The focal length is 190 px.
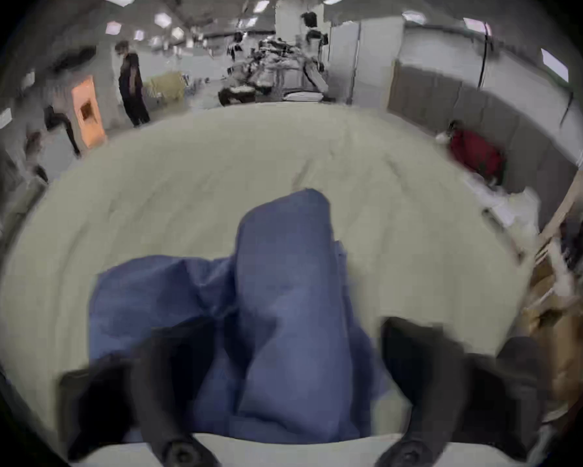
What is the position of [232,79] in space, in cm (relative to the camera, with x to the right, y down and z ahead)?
(-115.0, -292.2, 260.9)

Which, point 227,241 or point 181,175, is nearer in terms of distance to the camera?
point 227,241

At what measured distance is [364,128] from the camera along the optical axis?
44.3 cm

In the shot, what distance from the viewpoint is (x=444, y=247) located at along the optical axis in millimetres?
171

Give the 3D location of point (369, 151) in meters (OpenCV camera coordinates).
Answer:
(0.154, -0.163, 0.323)

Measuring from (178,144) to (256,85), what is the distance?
180.90 inches

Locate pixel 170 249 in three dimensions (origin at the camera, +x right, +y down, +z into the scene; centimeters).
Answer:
(-11.1, 1.4, 14.8)

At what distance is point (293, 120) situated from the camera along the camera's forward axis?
1.481ft

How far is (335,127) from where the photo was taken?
422 millimetres

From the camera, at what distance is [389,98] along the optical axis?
876mm

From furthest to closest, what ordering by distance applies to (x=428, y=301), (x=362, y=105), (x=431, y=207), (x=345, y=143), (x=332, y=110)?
(x=362, y=105) > (x=332, y=110) > (x=345, y=143) > (x=431, y=207) > (x=428, y=301)

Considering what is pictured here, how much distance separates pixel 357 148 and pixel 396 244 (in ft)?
0.782

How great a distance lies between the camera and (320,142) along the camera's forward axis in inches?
13.02

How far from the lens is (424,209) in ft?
0.700

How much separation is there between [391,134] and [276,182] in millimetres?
452

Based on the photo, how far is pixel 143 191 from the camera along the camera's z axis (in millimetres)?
209

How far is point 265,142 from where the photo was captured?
1.050 ft

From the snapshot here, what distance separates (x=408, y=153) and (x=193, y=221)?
446 millimetres

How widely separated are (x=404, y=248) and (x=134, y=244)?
0.916 feet

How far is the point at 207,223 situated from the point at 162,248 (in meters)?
0.052

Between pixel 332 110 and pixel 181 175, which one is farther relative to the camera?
pixel 332 110

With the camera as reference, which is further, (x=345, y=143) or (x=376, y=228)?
(x=345, y=143)

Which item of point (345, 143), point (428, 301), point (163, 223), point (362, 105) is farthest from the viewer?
point (362, 105)
